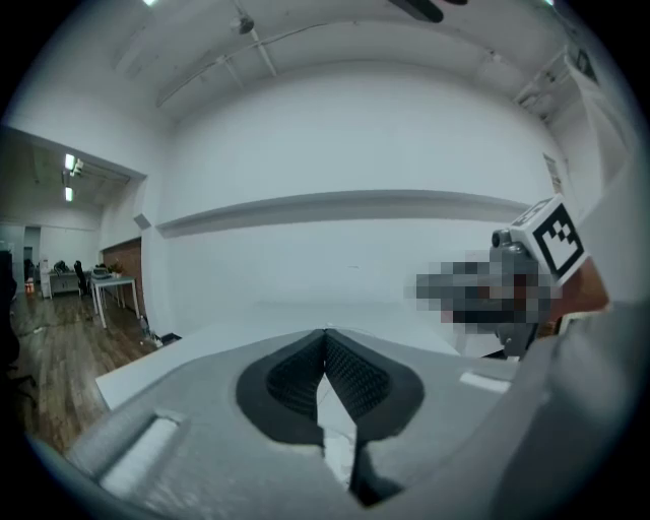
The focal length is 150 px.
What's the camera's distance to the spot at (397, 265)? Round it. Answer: About 103 centimeters
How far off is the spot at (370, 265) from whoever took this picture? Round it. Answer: About 107 centimeters
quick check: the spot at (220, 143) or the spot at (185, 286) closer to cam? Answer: The spot at (220, 143)
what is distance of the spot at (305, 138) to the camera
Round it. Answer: About 99 centimeters
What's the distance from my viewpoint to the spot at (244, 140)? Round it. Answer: About 108 centimeters
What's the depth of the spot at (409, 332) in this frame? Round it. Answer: About 54 centimeters
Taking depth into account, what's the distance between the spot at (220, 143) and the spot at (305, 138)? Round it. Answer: About 90 centimeters
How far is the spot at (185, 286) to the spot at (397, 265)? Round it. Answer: About 217 centimeters
